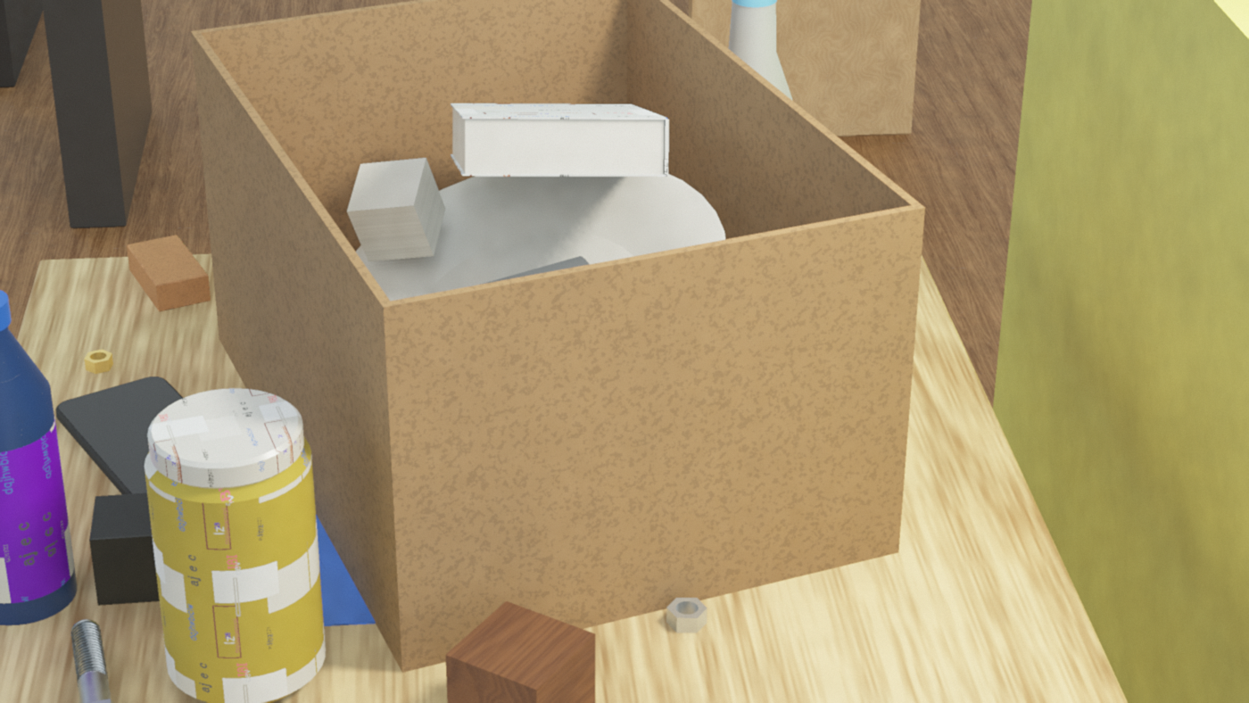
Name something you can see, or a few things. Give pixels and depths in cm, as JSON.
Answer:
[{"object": "bolt", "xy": [90, 663], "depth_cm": 119.2}, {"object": "nut", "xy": [98, 361], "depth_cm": 149.5}]

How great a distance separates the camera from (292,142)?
1.490 m

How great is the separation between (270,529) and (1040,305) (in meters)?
0.700

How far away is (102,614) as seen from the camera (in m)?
1.263

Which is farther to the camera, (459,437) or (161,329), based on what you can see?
(161,329)

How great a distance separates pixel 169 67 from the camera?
13.285 feet

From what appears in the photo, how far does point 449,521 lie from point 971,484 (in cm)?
36.1

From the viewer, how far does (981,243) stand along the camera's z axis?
11.310 ft

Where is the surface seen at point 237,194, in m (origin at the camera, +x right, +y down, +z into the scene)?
(-0.235, -0.096, 1.391)

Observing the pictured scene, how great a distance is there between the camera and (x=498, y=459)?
118.0 cm

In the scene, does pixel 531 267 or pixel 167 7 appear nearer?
pixel 531 267

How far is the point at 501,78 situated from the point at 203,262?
0.898 feet

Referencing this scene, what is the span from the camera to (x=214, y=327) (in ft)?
5.100

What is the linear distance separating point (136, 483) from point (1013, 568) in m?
0.519

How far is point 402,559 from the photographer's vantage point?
1.185m

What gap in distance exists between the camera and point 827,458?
4.155 feet

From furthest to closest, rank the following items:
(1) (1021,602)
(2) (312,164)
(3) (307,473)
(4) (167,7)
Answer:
(4) (167,7) > (2) (312,164) > (1) (1021,602) > (3) (307,473)

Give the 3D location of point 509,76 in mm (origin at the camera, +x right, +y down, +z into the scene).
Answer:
(-77, -184, 1530)
